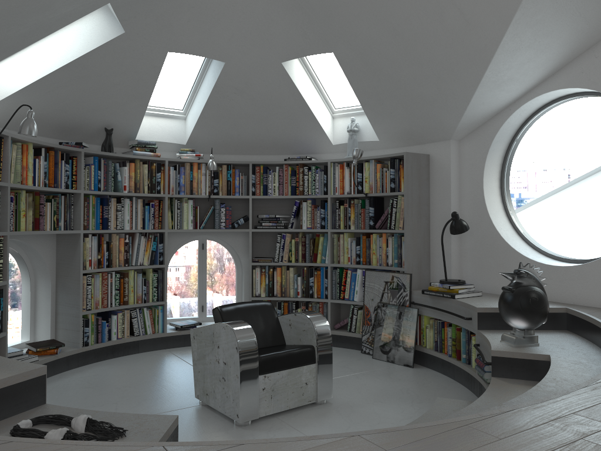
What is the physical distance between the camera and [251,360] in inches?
137

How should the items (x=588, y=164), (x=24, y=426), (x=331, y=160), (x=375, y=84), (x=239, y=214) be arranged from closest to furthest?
(x=24, y=426)
(x=375, y=84)
(x=331, y=160)
(x=239, y=214)
(x=588, y=164)

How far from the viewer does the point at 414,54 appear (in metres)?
4.31

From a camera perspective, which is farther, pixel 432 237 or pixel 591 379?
pixel 432 237

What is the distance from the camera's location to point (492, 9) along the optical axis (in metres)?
3.56

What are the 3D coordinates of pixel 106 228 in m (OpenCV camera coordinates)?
(-1.95, 0.19, 5.23)

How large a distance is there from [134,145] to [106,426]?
12.7 feet

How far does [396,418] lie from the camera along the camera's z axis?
11.8 ft

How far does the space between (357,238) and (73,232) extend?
112 inches

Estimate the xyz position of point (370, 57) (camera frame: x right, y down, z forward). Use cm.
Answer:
(62, -135, 461)

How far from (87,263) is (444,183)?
11.7 feet

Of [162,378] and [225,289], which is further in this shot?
[225,289]

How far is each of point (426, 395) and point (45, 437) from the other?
295 centimetres

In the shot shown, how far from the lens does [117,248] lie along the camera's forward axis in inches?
209

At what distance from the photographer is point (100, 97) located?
487 cm

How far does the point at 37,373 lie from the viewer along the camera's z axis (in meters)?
2.34

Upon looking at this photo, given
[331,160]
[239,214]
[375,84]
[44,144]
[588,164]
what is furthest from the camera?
[588,164]

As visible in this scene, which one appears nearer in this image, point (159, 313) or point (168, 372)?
point (168, 372)

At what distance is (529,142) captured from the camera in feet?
109

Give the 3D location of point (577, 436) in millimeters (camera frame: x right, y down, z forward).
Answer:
(851, 694, 1597)

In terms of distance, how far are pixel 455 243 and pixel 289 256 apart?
1.84 metres

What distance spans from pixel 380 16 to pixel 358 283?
273 centimetres

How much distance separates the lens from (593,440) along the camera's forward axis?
1.56 meters
